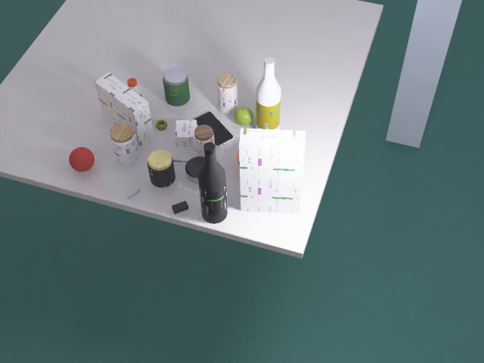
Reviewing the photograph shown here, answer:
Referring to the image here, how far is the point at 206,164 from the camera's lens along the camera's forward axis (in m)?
1.826

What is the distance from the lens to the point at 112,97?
83.41 inches

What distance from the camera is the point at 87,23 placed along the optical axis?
101.03 inches

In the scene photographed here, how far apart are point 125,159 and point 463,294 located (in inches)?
62.05

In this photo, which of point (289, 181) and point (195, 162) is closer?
point (289, 181)

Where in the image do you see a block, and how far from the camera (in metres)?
(180, 207), 2.012 metres

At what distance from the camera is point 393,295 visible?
9.363 feet

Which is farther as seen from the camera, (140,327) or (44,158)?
(140,327)

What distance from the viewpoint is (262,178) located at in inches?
74.57

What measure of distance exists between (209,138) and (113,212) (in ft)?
3.926

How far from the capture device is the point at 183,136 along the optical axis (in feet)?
7.044

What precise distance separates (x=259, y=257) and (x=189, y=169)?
997mm

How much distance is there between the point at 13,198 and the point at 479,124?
2301mm

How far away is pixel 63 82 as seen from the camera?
2372 millimetres

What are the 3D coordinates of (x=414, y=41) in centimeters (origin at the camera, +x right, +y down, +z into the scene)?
(72.6, -58.9, 286.9)

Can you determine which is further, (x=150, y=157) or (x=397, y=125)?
(x=397, y=125)

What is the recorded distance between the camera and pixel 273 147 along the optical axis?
1.788 m

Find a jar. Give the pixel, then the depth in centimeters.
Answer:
(124,144), 205.8 centimeters

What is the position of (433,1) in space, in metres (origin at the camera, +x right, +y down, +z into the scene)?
(0.757, -0.709, 2.697)
